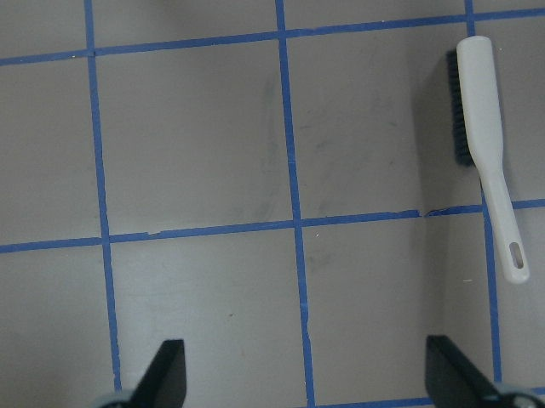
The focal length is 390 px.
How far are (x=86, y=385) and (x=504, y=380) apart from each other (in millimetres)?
537

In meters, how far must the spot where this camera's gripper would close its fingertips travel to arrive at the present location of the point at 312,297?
0.35

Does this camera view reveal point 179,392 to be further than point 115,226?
No

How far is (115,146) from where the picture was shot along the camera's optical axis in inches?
19.81

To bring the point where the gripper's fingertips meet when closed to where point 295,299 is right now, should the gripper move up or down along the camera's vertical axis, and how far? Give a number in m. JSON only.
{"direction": "down", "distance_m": 0.066}

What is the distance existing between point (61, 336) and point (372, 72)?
1.716 ft

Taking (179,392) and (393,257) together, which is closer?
(179,392)

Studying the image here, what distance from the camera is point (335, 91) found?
0.50 meters

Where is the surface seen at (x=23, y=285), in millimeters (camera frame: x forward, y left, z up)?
(506, 329, -109)

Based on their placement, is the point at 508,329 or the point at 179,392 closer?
the point at 179,392

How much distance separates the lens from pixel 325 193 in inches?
19.71

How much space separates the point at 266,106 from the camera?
0.50 metres

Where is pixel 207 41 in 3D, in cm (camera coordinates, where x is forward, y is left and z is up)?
(50.1, 8.9, 20.4)

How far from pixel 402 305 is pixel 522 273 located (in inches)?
5.75

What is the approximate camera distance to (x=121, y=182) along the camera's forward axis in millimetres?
504

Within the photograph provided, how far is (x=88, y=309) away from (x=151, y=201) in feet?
0.53

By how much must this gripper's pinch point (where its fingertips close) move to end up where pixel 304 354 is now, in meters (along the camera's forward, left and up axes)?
(0.343, -0.023, -0.136)

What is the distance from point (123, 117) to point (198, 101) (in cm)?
9.8

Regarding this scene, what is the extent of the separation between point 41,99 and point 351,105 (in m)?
0.40

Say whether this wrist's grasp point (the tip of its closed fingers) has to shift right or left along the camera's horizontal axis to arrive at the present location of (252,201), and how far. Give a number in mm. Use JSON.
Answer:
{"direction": "left", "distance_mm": 43}

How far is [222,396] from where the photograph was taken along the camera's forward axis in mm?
504

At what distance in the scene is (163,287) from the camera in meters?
0.50

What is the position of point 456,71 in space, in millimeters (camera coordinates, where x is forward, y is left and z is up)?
(495, -226, 164)

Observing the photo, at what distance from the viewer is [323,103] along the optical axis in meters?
0.50

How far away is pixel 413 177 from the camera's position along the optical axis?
1.635 ft
